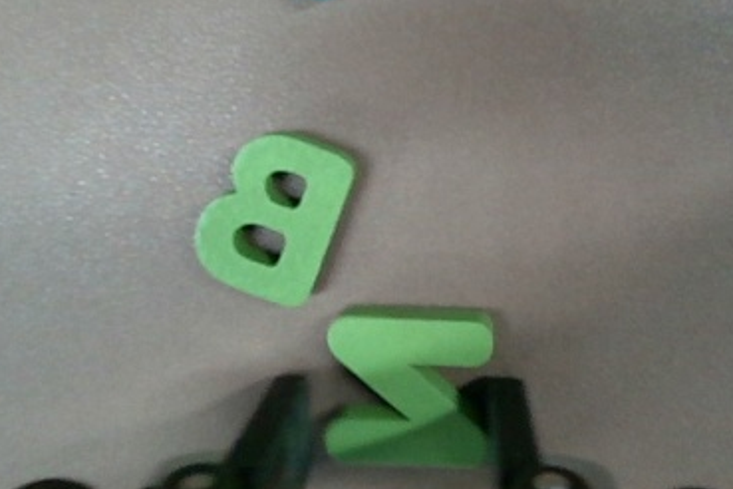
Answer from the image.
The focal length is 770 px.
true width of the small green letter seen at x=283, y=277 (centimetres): 2
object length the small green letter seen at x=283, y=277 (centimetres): 3
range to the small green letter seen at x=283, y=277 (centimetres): 15
